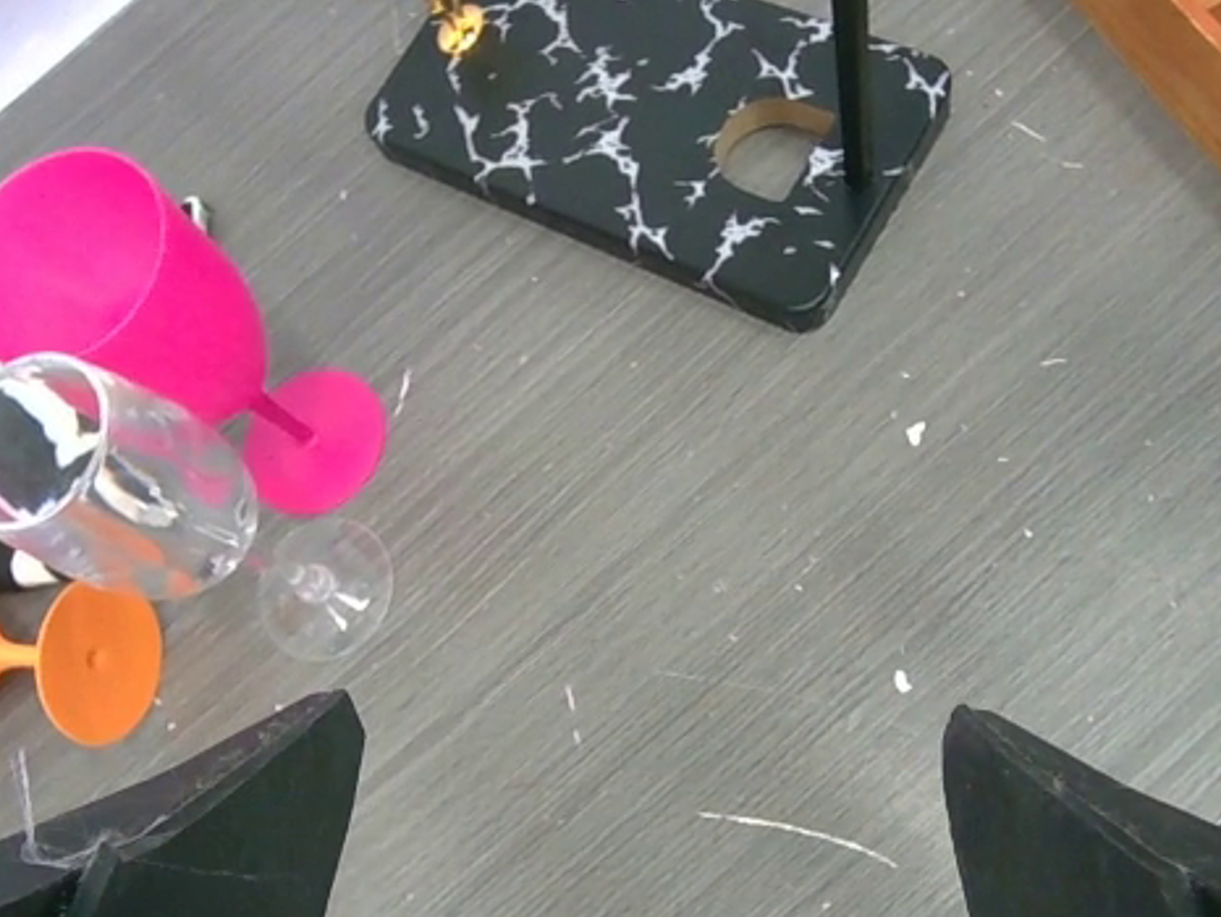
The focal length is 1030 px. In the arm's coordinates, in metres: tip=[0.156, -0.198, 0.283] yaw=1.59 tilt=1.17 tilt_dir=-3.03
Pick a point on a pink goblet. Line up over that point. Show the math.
Pink goblet: at (82, 263)
Spot straight below the gripper: (798, 837)
Offset right in the image ~ -0.248 m
Offset up in the image ~ 0.200 m
Image right, in the arm's axes = (cos(yaw), sin(yaw)) = (cos(1.59), sin(1.59)) = (-0.019, 1.000)
Image up, in the arm's axes = (-sin(yaw), cos(yaw)) = (-1.000, -0.019)
Move = offset right * image right + offset up * image up = -0.248 * (-0.019, 1.000) + 0.200 * (-1.000, -0.019) = (-0.195, -0.252) m
New position = tip + move = (0.156, -0.198) + (-0.195, -0.252) = (-0.039, -0.450) m
Distance to move = sqrt((-0.195)**2 + (-0.252)**2) = 0.319 m
Lined up before the move (within 0.02 m)? 0.319 >= 0.02, so no
